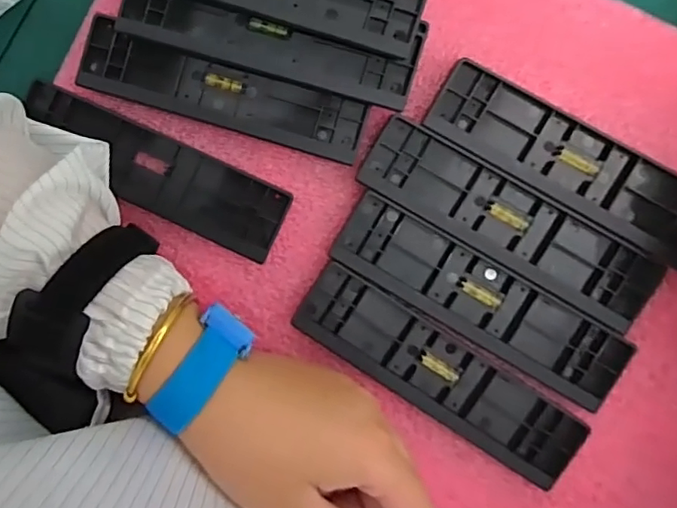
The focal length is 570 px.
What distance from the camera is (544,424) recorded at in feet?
1.177

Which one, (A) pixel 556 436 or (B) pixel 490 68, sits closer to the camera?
(B) pixel 490 68

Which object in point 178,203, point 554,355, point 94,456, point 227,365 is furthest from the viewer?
point 554,355

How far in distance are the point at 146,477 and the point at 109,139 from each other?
0.167 m

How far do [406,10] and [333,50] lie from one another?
0.041 m

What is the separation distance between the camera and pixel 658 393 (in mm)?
367

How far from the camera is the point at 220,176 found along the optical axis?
1.027ft

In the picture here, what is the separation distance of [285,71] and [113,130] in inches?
3.93

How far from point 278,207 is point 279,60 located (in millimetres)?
80

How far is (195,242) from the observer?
319 millimetres

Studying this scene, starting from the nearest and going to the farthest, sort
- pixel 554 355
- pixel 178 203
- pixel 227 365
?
pixel 227 365, pixel 178 203, pixel 554 355

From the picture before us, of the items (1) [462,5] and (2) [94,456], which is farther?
(1) [462,5]

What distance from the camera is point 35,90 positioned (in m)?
0.287

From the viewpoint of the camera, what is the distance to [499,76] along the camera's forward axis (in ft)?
1.052

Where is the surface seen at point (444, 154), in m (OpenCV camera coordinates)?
(0.054, -0.056, 0.325)

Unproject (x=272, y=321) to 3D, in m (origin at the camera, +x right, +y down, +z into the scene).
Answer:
(-0.040, 0.036, 0.333)

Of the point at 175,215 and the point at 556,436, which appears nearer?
the point at 175,215

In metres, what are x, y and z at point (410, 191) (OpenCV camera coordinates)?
(0.036, -0.036, 0.326)

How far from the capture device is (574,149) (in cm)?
33.3

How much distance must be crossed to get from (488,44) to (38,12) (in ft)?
0.861

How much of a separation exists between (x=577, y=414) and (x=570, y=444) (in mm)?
16

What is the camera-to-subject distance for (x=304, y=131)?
0.312 metres

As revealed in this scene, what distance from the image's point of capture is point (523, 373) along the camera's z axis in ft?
1.156
